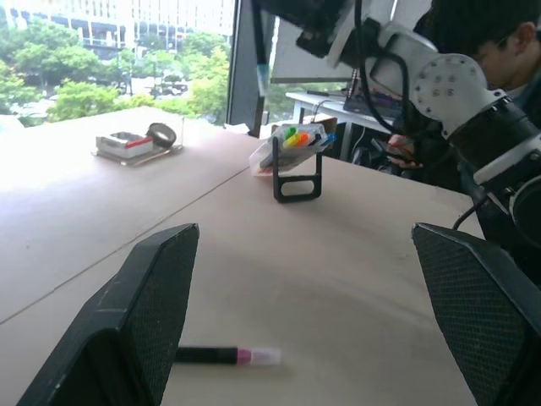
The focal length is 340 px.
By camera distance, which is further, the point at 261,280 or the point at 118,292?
the point at 261,280

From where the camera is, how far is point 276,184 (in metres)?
0.46

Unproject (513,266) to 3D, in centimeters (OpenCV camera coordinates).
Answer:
(4.8, 1.2, 6.6)

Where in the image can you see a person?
(499, 41)

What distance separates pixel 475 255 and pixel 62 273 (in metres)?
0.32

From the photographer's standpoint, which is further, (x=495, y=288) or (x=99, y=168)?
(x=99, y=168)

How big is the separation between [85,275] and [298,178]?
289 millimetres

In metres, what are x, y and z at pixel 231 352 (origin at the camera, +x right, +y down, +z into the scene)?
(-0.029, 0.103, 0.235)

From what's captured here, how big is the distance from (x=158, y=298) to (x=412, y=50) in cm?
28.1

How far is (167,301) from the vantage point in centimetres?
7.4

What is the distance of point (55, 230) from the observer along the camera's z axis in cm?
34.3

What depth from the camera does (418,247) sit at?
10.2 cm

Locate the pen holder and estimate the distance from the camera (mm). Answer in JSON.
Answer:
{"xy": [297, 157], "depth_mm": 476}

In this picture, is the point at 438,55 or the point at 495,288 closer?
the point at 495,288

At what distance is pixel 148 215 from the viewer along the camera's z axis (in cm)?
39.7

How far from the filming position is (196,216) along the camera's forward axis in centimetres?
41.3

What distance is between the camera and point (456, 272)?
7.9 cm

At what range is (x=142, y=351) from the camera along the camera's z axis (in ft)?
0.20

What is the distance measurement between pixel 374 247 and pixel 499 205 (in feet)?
0.49
